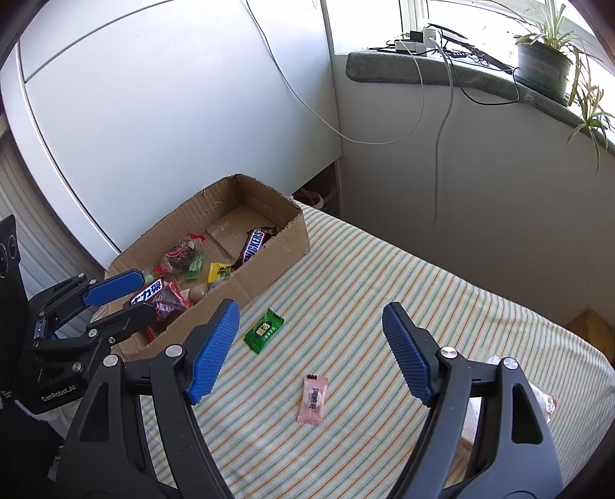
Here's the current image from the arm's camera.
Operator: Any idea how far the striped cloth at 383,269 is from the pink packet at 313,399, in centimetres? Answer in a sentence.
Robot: In the real scene, the striped cloth at 383,269 and the pink packet at 313,399 are separated by 15.7 centimetres, point to point.
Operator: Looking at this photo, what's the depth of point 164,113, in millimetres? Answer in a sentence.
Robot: From the viewpoint of this photo, point 164,113 is 275 millimetres away.
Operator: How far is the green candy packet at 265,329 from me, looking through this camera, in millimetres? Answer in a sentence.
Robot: The depth of the green candy packet at 265,329 is 228 millimetres.
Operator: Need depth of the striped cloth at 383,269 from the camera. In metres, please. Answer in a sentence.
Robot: Seen from the camera, the striped cloth at 383,269 lies at a depth of 0.257 metres.
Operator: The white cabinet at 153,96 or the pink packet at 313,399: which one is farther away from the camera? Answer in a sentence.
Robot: Comparing the pink packet at 313,399 and the white cabinet at 153,96, the more distant object is the white cabinet.
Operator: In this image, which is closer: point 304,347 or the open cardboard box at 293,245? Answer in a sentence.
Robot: Between point 304,347 and the open cardboard box at 293,245, the one more in the foreground is point 304,347.
